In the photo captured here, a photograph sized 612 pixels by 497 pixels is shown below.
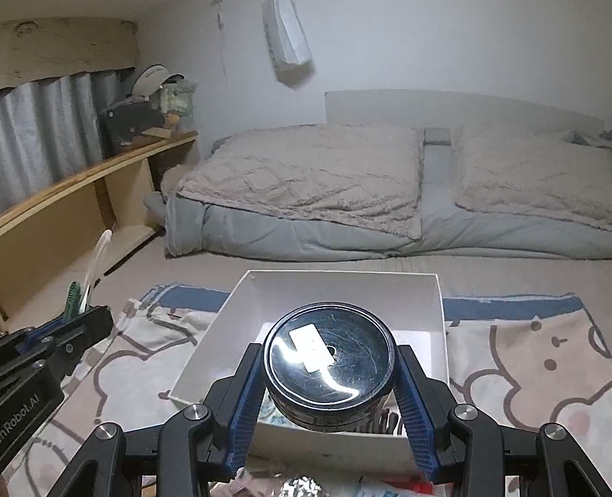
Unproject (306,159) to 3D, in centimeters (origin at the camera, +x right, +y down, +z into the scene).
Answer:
(0.0, -26.5, 91.0)

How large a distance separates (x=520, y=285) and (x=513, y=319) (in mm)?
156

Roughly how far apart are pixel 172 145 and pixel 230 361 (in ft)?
3.120

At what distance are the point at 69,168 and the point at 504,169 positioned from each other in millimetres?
1460

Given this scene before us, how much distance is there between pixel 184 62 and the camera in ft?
3.633

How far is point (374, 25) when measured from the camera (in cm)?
89.7

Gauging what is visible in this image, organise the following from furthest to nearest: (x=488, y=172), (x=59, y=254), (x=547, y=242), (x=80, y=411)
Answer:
1. (x=59, y=254)
2. (x=488, y=172)
3. (x=547, y=242)
4. (x=80, y=411)

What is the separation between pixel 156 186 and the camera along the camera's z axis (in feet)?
3.538

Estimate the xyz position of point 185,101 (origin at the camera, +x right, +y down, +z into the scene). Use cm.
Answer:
(-48.2, -58.4, 109.3)

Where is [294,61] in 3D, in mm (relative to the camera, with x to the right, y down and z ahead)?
(-50, -635, 934)

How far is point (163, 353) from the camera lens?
52.5 cm

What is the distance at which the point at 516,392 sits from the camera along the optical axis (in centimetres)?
34.6

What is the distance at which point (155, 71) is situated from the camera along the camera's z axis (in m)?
0.981

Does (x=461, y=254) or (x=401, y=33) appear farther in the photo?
(x=401, y=33)

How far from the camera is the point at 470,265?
2.275ft

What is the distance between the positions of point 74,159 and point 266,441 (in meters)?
1.202

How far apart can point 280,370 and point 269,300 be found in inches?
17.66

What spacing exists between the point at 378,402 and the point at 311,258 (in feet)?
2.342

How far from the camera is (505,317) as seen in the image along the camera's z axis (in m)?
0.481

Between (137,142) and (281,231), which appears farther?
(137,142)

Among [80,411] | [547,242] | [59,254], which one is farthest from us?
[59,254]

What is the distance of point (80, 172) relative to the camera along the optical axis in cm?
71.0

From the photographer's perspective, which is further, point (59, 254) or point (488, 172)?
point (59, 254)
